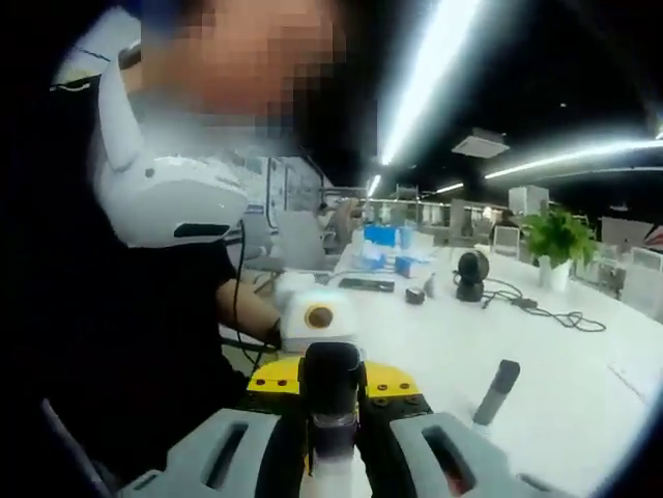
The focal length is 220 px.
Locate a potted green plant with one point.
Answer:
[556,241]

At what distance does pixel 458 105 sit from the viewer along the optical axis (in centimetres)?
205.9

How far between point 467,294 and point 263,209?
8.174 feet

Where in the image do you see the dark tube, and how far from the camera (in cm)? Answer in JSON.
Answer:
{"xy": [496, 392], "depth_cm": 14.4}

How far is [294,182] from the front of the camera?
138.56 inches

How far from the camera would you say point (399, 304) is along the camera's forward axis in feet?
1.726

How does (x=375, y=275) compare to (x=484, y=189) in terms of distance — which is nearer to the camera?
(x=375, y=275)

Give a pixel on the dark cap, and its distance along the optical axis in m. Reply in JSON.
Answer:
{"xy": [332, 375], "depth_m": 0.089}

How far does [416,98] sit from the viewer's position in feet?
6.648

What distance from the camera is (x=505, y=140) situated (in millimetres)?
2389

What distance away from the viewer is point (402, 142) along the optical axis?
3.567 metres

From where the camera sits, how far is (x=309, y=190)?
14.318 ft

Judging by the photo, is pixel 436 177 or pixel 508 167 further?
pixel 436 177

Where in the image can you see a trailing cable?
[527, 304]

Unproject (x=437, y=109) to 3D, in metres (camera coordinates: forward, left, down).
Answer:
(2.300, -1.308, -1.982)

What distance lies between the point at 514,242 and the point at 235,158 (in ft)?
11.872

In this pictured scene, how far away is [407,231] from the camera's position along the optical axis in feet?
4.623

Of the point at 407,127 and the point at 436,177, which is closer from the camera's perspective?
the point at 407,127

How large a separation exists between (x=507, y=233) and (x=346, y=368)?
3357 mm

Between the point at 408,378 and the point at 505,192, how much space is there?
17.832 ft

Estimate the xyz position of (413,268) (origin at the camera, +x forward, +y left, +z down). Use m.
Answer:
(0.736, -0.251, 0.047)
